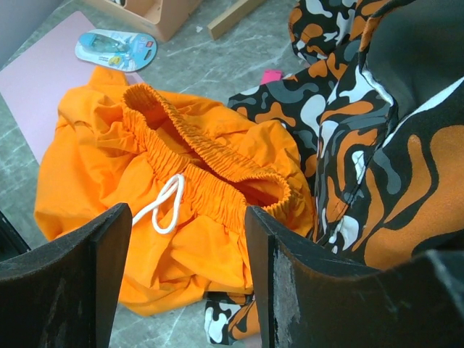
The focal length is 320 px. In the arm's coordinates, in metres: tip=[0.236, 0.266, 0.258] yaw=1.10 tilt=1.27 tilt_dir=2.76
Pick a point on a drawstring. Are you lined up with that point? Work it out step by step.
Drawstring: pixel (174, 185)
Going straight down, the gripper lands at: (250, 265)
Offset right in the picture ≈ -0.064 m
Offset up in the picture ≈ 0.074 m
Picture right, in the arm's axes = (cos(yaw), sin(yaw)) = (cos(1.10), sin(1.10)) = (0.454, 0.891)
Picture up, in the arm's axes = (-sin(yaw), cos(yaw)) = (-0.891, 0.454)
Move = offset right · picture right + offset up · picture up = -0.064 · (0.454, 0.891) + 0.074 · (-0.891, 0.454) = (-0.095, -0.023) m
Target = tip + move = (0.236, 0.266) + (-0.095, -0.023) = (0.141, 0.243) m
Length of the move = √((-0.095)² + (-0.023)²) = 0.098 m
Lined up (within 0.02 m)? 0.098 ≥ 0.02, so no
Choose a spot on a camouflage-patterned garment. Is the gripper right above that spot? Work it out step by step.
Camouflage-patterned garment: pixel (402, 163)
Going straight down, the gripper lands at: (250, 265)
Offset right in the picture ≈ 0.093 m
Offset up in the picture ≈ 0.014 m
Picture right, in the arm's axes = (cos(yaw), sin(yaw)) = (cos(1.10), sin(1.10)) = (0.454, 0.891)
Picture up, in the arm's axes = (-sin(yaw), cos(yaw)) = (-0.891, 0.454)
Move = offset right · picture right + offset up · picture up = 0.093 · (0.454, 0.891) + 0.014 · (-0.891, 0.454) = (0.030, 0.089) m
Target = tip + move = (0.236, 0.266) + (0.030, 0.089) = (0.266, 0.355) m
Length of the move = √(0.030² + 0.089²) = 0.094 m
Lined up (within 0.02 m)? 0.094 ≥ 0.02, so no
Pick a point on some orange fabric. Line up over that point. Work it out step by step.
Orange fabric: pixel (139, 134)
Going straight down, the gripper lands at: (250, 265)
Offset right in the picture ≈ -0.116 m
Offset up in the picture ≈ 0.148 m
Picture right, in the arm's axes = (cos(yaw), sin(yaw)) = (cos(1.10), sin(1.10)) = (0.454, 0.891)
Picture up, in the arm's axes = (-sin(yaw), cos(yaw)) = (-0.891, 0.454)
Move = offset right · picture right + offset up · picture up = -0.116 · (0.454, 0.891) + 0.148 · (-0.891, 0.454) = (-0.185, -0.036) m
Target = tip + move = (0.236, 0.266) + (-0.185, -0.036) = (0.051, 0.230) m
Length of the move = √((-0.185)² + (-0.036)²) = 0.188 m
Lined up before moving (within 0.02 m)? 0.188 ≥ 0.02, so no
